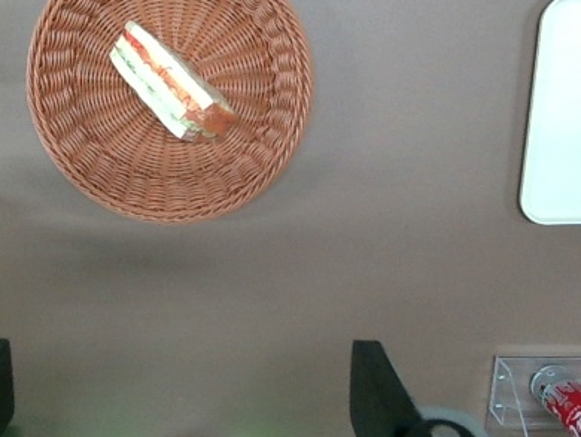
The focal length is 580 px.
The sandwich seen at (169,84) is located 40.5 cm from the end effector's fingertips.
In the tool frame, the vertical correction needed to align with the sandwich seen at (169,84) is 6.3 cm up.
